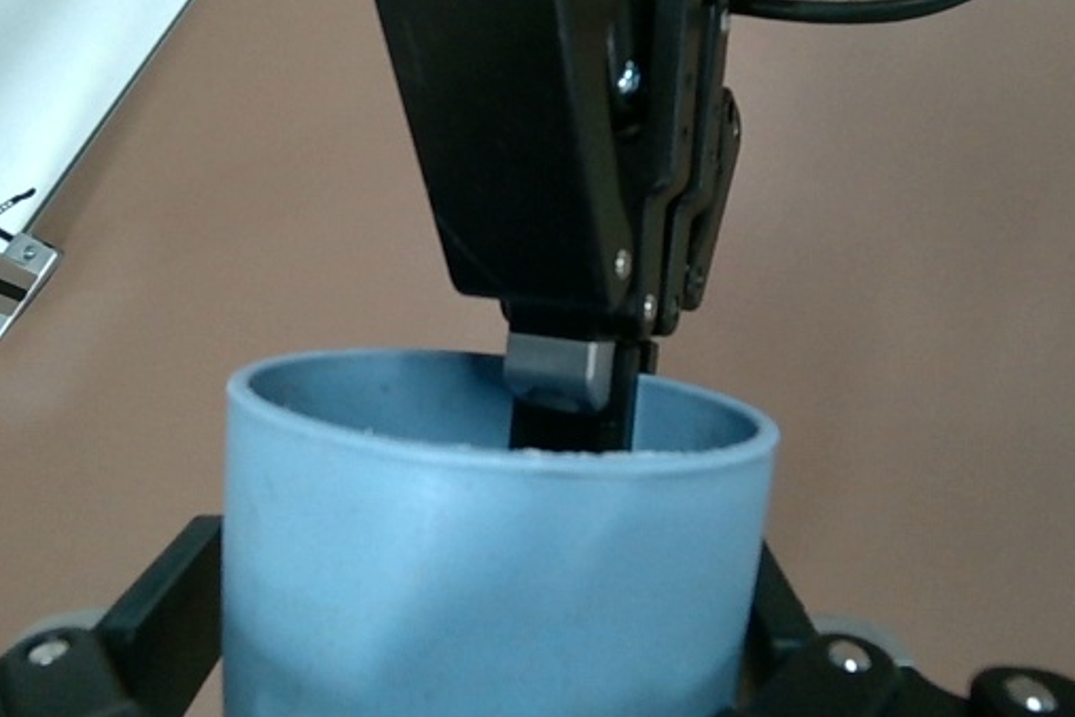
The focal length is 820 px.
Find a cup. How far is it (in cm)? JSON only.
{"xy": [442, 592], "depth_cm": 10.0}
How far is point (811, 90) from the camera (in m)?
0.649
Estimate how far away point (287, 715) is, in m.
0.110
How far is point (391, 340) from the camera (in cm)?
60.6
